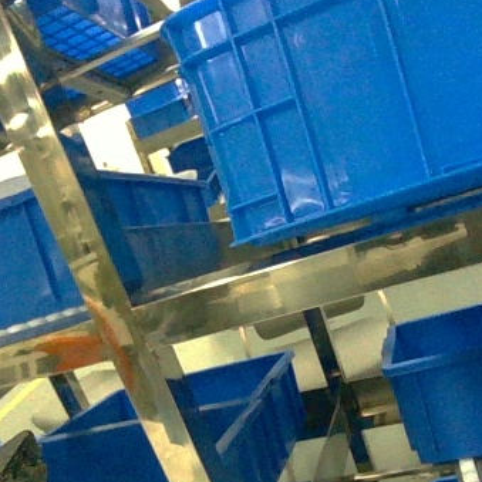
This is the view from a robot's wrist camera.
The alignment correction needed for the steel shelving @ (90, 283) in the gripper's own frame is 4.6 in to the left and 4.7 in down.
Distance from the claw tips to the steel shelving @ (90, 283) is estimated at 13.8 in.
